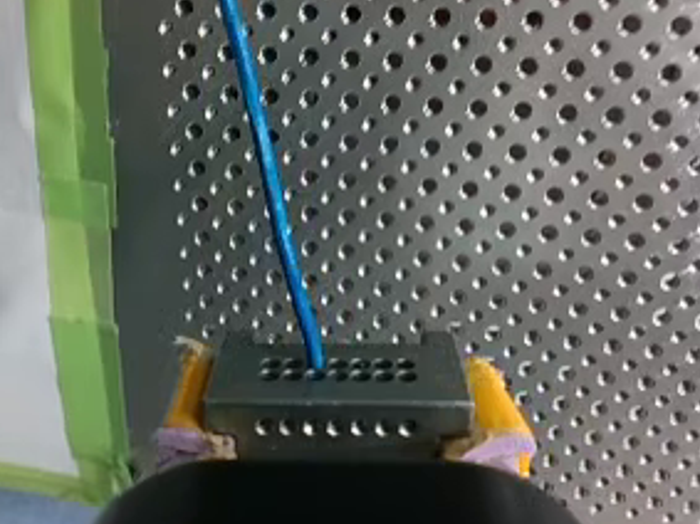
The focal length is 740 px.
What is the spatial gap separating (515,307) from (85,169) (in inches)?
9.44

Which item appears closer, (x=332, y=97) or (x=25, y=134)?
(x=332, y=97)

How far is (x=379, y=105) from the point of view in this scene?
1.168 ft

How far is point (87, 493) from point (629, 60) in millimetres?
430

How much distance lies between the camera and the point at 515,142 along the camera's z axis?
0.353m

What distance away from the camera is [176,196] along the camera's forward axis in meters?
0.395

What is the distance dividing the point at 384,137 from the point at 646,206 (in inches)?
5.05

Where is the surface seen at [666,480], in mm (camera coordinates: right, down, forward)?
(176, 122, 421)

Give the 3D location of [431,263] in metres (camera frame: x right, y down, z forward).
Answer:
(0.042, 0.001, 0.387)

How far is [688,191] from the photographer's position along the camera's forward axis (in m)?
0.350

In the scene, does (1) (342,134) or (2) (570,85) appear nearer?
(2) (570,85)

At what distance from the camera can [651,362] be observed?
1.281 feet

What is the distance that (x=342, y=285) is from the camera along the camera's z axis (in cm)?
40.5

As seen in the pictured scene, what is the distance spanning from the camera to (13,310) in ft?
1.471

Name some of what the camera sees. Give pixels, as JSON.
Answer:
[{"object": "blue cable", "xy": [275, 186]}, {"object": "grey connector", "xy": [335, 381]}]

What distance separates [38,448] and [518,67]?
39.1 centimetres

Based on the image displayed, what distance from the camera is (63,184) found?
40.3 centimetres

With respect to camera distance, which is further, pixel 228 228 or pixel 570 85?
pixel 228 228
